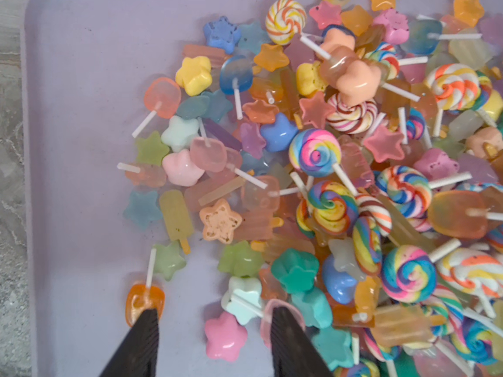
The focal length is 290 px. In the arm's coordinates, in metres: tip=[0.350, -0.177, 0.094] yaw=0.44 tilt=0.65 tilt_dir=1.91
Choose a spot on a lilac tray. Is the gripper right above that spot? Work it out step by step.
Lilac tray: pixel (113, 19)
Where the gripper would land: (206, 273)
Error right in the image ≈ -0.060 m
Error up in the image ≈ 0.149 m
Image right, in the arm's axes = (cos(yaw), sin(yaw)) = (cos(0.44), sin(0.44)) = (0.905, 0.426)
Image up, in the arm's axes = (-sin(yaw), cos(yaw)) = (-0.426, 0.905)
Move = error right · image right + error up · image up = -0.060 · (0.905, 0.426) + 0.149 · (-0.426, 0.905) = (-0.118, 0.109) m
Target = tip + move = (0.350, -0.177) + (-0.118, 0.109) = (0.232, -0.068) m
Length of the move = √((-0.118)² + 0.109²) = 0.161 m
Lined up (within 0.02 m)? 0.161 ≥ 0.02, so no
